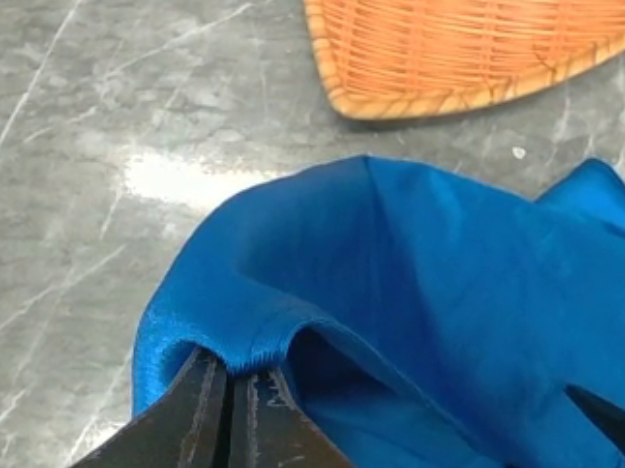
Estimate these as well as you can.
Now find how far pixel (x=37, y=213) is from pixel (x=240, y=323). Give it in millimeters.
335 millimeters
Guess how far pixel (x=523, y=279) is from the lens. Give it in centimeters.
40.9 centimeters
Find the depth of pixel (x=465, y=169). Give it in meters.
0.443 meters
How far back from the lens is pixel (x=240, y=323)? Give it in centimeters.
13.0 centimeters
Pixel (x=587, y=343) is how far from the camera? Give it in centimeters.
41.8 centimeters
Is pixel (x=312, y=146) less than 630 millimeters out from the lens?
yep
